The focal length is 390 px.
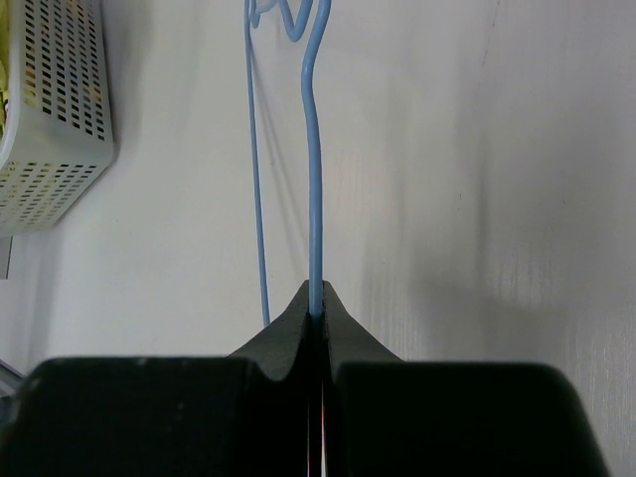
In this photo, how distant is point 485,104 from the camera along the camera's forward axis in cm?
18.7

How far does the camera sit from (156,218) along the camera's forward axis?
352 millimetres

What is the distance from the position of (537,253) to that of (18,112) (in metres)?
0.391

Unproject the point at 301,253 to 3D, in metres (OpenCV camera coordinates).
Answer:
(-0.013, 0.008, 0.245)

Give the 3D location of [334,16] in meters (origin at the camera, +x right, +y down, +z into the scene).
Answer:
(0.008, -0.145, 0.248)

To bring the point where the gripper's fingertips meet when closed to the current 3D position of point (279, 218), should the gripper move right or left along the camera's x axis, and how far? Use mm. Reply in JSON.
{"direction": "left", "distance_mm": 27}

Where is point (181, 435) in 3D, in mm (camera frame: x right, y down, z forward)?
(-11, 15, 31)

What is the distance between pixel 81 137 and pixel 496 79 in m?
0.372

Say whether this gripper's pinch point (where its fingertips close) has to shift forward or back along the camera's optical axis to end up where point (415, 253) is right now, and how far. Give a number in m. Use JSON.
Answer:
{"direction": "forward", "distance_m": 0.051}

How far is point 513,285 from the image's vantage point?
17.2 cm

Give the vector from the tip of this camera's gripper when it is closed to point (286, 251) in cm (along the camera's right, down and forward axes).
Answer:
(-2.2, -1.0, 10.3)

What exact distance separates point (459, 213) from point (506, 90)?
61mm

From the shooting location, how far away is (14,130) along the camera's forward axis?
12.42 inches

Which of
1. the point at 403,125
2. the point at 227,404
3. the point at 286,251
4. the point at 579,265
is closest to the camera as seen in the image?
the point at 227,404

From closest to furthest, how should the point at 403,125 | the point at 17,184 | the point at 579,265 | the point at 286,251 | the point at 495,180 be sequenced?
the point at 579,265 → the point at 495,180 → the point at 403,125 → the point at 286,251 → the point at 17,184

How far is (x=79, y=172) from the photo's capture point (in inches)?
16.01

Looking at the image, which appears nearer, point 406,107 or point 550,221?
point 550,221

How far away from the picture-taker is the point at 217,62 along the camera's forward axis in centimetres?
32.0

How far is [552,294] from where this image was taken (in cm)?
16.3

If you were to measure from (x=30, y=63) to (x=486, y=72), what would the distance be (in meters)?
0.373

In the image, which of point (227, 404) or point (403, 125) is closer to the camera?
point (227, 404)

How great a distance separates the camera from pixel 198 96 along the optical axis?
1.085 feet

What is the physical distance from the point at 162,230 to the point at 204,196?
62mm

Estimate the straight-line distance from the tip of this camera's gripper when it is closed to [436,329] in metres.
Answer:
0.075

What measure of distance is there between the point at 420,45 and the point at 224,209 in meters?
0.174

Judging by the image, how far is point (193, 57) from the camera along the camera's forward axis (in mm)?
341

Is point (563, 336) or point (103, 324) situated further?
point (103, 324)
